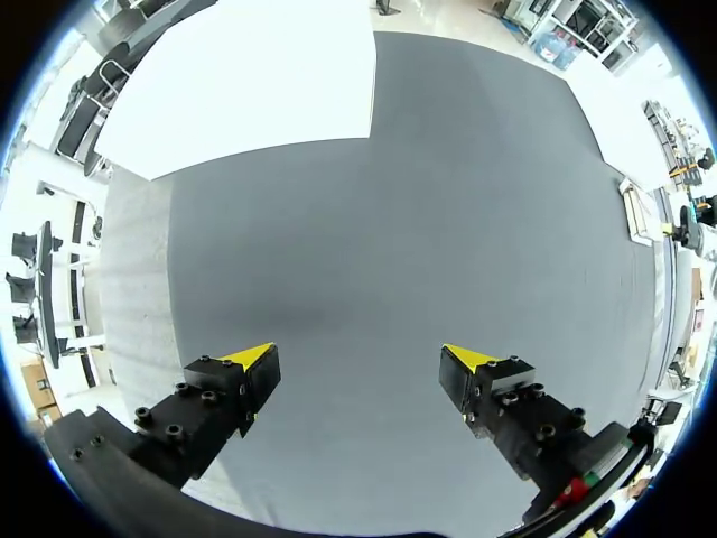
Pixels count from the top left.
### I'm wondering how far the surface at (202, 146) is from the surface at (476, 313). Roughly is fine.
approx. 41 centimeters

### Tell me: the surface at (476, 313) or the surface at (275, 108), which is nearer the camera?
the surface at (275, 108)

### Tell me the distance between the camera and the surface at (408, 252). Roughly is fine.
approx. 27 centimeters

